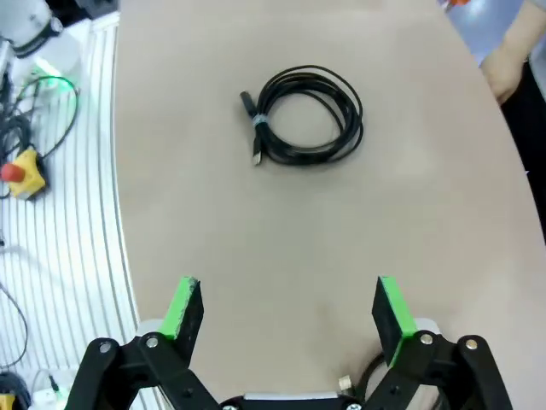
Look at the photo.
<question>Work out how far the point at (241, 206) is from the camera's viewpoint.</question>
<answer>Roughly 36.1 cm from the viewpoint.</answer>
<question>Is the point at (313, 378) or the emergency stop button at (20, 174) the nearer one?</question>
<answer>The point at (313, 378), by the look of it.</answer>
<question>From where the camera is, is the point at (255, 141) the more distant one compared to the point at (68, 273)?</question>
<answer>no</answer>
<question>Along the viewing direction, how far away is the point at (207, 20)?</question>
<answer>42.2 cm, roughly.</answer>
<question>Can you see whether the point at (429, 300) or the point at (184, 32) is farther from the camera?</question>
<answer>The point at (184, 32) is further.</answer>
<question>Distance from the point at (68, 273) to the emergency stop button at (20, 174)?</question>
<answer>21.6 cm</answer>
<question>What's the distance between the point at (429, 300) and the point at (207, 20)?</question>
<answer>Just about 52.0 cm.</answer>
